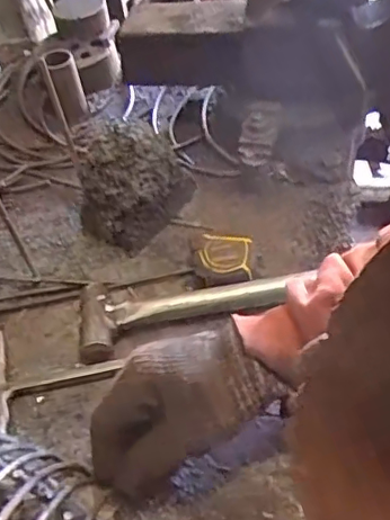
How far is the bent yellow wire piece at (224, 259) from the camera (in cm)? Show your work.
Opposite edges: (198, 256), (250, 256)
Physical span ≈ 4.9 cm
Span in the image = 250 − 198 = 52 px
Focal length ≈ 630 px
Distance from the camera = focal length × physical span / span in the image = 630 × 4.9 / 52 = 59.4 cm
